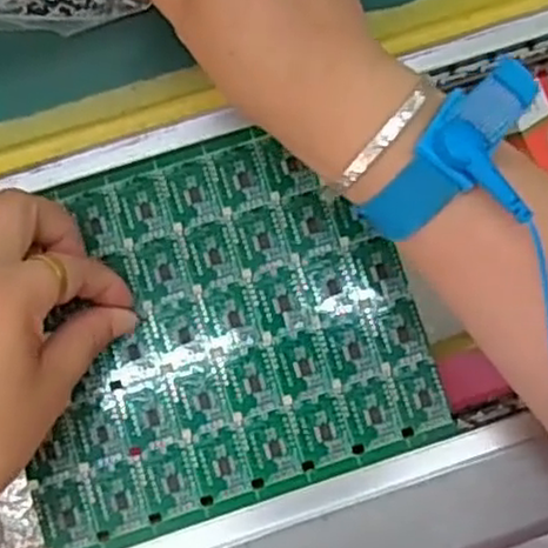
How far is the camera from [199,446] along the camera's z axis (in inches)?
13.59

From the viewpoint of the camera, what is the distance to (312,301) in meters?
0.352

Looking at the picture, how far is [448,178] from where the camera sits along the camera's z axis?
10.67 inches

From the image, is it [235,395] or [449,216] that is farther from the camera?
[235,395]

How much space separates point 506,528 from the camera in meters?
0.336

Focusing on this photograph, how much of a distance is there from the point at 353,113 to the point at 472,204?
50mm

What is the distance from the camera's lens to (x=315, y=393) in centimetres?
34.9

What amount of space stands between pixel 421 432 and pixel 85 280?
152 mm

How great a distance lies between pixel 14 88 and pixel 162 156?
0.239 feet

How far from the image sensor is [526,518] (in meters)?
0.336

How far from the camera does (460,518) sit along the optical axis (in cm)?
33.6

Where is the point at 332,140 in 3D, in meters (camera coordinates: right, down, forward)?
(0.020, -0.046, 0.282)

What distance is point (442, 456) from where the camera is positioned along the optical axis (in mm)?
341

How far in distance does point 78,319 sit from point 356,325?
115mm

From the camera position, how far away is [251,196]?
0.355 metres

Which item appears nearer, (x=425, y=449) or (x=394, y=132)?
(x=394, y=132)

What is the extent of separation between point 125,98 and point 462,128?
0.147 metres

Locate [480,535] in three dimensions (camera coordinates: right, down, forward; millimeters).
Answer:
(83, 105, 336)

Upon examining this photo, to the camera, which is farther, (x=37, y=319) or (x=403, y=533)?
(x=403, y=533)

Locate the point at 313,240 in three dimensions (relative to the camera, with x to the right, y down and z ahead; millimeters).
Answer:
(17, -14, 354)

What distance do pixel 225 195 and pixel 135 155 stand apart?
4.2 cm
